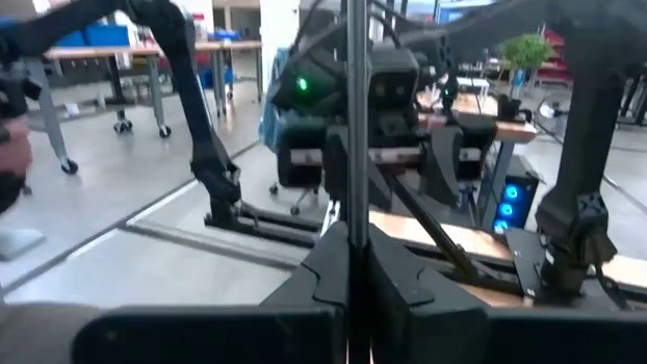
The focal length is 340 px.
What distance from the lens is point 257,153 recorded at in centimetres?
337.4

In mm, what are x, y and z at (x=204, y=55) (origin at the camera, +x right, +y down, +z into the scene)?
(-1578, -1674, 4443)

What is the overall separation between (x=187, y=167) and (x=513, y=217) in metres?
2.580

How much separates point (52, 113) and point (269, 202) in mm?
1921

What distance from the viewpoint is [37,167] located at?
2.866m

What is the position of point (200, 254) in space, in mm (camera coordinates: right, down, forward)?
(-692, 405, 1896)

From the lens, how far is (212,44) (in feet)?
14.201

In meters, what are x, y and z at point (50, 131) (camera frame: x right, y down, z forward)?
(-2.186, -0.404, 2.679)

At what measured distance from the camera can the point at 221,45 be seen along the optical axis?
4.400 m

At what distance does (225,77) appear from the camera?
184.25 inches

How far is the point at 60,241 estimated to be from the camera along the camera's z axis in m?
1.940

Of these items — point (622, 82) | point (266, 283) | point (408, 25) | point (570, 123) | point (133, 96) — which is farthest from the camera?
point (133, 96)

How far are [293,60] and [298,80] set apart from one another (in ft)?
0.065

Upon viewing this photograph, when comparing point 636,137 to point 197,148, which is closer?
point 197,148

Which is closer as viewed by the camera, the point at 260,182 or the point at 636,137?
the point at 260,182

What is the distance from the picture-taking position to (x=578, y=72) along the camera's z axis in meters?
0.404

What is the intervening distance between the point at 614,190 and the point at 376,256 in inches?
152.08

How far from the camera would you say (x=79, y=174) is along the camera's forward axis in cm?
279.7

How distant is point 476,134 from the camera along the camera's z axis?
30.2 centimetres

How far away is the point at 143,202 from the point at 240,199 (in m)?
2.056

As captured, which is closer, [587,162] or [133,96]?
[587,162]

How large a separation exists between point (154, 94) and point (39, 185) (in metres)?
1.392

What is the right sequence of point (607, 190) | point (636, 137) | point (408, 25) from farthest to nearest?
point (636, 137), point (607, 190), point (408, 25)
